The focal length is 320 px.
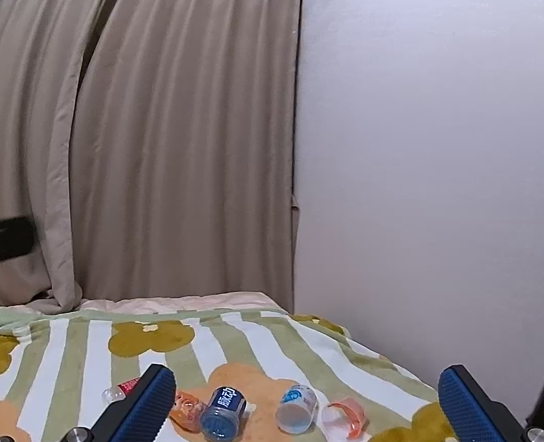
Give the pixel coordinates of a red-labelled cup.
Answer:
(120, 390)

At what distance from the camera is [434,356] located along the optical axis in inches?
26.73

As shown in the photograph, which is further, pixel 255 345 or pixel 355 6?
pixel 355 6

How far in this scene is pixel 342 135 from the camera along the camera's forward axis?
1027 millimetres

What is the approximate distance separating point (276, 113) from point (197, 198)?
474 millimetres

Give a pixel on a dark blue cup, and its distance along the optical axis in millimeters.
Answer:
(223, 413), 401 millimeters

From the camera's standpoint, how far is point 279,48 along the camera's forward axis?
4.058ft

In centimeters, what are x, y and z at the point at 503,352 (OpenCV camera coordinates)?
(49.9, 26.6, 50.0)

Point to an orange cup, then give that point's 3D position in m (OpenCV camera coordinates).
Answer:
(185, 409), at (-0.146, 0.290, 0.421)

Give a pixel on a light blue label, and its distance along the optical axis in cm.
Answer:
(292,395), 45.1 cm

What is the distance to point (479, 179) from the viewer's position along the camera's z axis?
1.909 feet

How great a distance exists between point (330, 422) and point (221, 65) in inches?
49.09

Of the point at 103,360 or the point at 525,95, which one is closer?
the point at 525,95

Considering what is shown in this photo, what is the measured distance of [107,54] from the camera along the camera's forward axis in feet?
3.268

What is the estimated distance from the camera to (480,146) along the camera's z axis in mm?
572

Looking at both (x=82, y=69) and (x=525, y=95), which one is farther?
(x=82, y=69)

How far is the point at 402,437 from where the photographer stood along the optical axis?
0.363 m

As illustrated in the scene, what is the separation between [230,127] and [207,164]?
6.91 inches

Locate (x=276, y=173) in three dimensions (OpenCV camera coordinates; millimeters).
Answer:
(18, -196, 1297)

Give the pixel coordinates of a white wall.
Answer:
[433, 185]

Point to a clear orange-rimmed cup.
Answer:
(348, 418)

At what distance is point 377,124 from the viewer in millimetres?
872

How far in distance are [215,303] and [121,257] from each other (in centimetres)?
42.4
